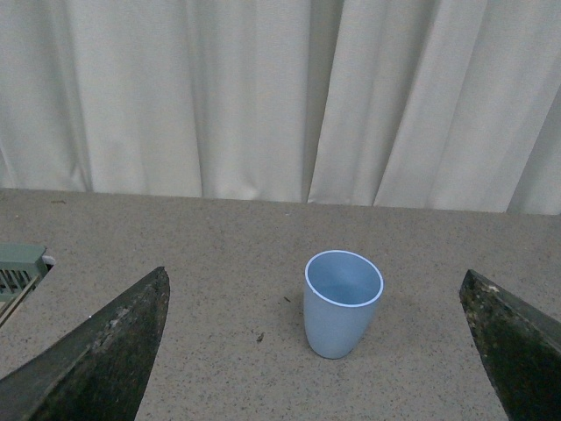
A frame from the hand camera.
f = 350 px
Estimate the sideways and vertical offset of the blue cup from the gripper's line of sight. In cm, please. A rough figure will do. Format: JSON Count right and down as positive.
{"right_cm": 6, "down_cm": 21}
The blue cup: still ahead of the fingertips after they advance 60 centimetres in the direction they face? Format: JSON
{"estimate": false}
